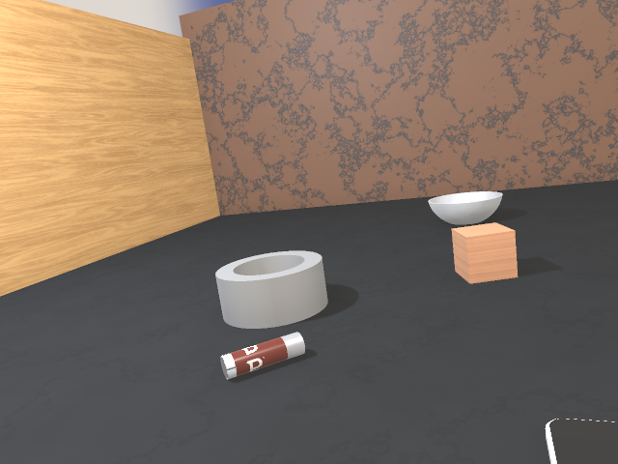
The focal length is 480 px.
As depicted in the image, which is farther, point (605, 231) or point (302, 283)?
point (605, 231)

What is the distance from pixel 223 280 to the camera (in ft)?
1.555

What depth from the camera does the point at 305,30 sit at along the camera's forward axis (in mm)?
1180

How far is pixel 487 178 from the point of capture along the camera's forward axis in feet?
3.650

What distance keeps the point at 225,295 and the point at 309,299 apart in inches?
3.28

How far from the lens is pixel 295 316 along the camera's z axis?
46.6 cm

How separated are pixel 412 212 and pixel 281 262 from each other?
1.664ft

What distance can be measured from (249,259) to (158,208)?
65.2 cm

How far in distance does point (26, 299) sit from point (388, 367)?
59.7 cm

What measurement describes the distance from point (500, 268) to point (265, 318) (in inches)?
9.82

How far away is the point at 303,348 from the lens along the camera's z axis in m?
0.386

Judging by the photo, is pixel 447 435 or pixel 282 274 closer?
pixel 447 435

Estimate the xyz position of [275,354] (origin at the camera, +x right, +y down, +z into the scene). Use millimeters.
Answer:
(-26, 95, 376)

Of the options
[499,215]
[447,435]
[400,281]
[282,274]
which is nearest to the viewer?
[447,435]

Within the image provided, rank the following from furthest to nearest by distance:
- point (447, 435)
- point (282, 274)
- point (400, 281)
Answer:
point (400, 281) → point (282, 274) → point (447, 435)

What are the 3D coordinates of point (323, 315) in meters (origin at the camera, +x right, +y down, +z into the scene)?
(0.014, 0.082, 0.475)

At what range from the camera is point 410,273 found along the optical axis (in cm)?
57.3

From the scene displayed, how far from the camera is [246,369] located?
36.7cm

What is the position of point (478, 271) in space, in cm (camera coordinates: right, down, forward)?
(17.7, 4.1, 50.3)

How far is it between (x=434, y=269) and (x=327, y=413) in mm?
312

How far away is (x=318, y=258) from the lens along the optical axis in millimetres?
505

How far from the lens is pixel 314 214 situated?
1150mm

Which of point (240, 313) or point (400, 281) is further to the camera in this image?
point (400, 281)
